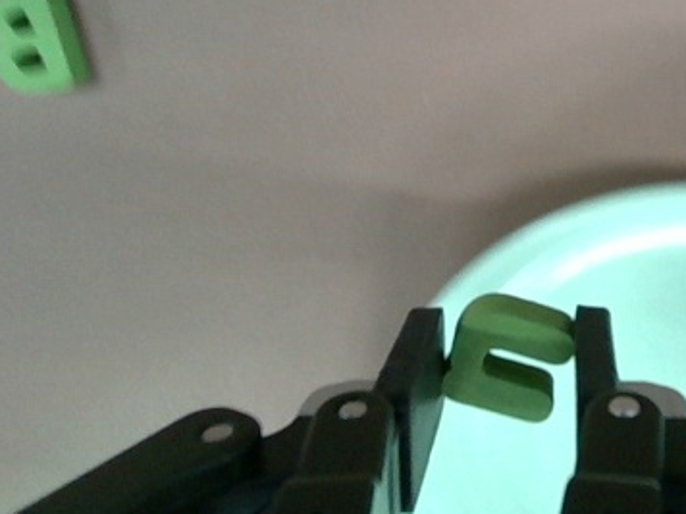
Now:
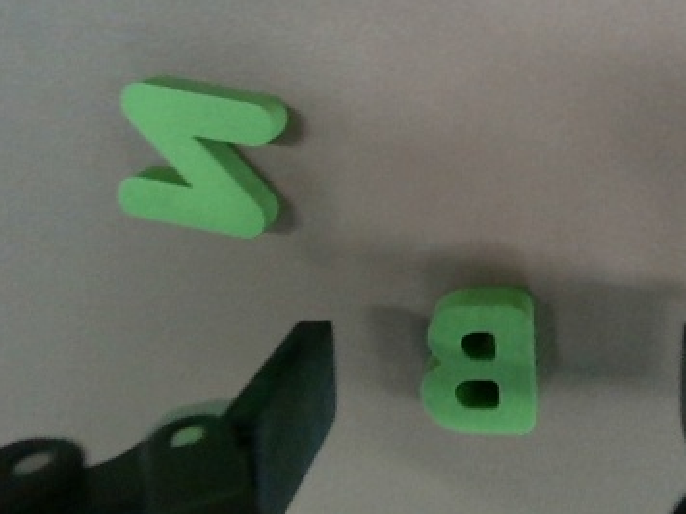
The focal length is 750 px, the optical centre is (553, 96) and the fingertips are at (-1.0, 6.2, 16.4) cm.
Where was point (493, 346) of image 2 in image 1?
[30, 24]
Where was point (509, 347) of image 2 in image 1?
[39, 22]
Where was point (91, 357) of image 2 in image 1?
out of view
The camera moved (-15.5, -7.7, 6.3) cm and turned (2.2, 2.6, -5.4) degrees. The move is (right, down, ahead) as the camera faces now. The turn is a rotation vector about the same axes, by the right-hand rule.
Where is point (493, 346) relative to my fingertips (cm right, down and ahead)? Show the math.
In image 1: (30, 24)
Lens distortion: small
With the camera's turn undone = (30, 24) rotated by (-2.2, -2.6, 5.4) degrees = (-12, -1)
Disparity in x = -12 − 493 = -505 px
Pixels from centre = -12 − 553 = -565 px
Depth = (focal length × move right − pixels from centre × move ahead) ÷ disparity = (750 × (-15.5) − (-565) × 6.3) ÷ (-505) = (-11625 − (-3559.5)) ÷ (-505) = -8065.5 ÷ (-505) = 16.0 cm
Right of the camera = (x − centre x) × depth ÷ focal length = (493 − 553) × 16.0 ÷ 750 = -1.3 cm
Down from the camera = (y − centre y) × depth ÷ focal length = (346 − 96) × 16.0 ÷ 750 = 5.3 cm
Offset = (right, down, depth) − fingertips = (-1.3, 5.3, 16.0) − (-1.0, 6.2, 16.4) = (-0.3, -0.9, -0.4) cm
Would the fingertips close on that exact spot? yes
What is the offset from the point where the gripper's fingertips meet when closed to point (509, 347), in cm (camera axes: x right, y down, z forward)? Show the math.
In image 1: (39, 22)
Lens distortion: small
With the camera's turn undone = (39, 22) rotated by (-2.2, -2.6, 5.4) degrees = (-2, -2)
Disparity in x = -2 − 509 = -511 px
Pixels from centre = -2 − 553 = -555 px
Depth = (focal length × move right − pixels from centre × move ahead) ÷ disparity = (750 × (-15.5) − (-555) × 6.3) ÷ (-511) = (-11625 − (-3496.5)) ÷ (-511) = -8128.5 ÷ (-511) = 15.9 cm
Right of the camera = (x − centre x) × depth ÷ focal length = (509 − 553) × 15.9 ÷ 750 = -0.9 cm
Down from the camera = (y − centre y) × depth ÷ focal length = (347 − 96) × 15.9 ÷ 750 = 5.3 cm
Offset = (right, down, depth) − fingertips = (-0.9, 5.3, 15.9) − (-1.0, 6.2, 16.4) = (0.1, -0.9, -0.5) cm
Would the fingertips close on that exact spot? yes
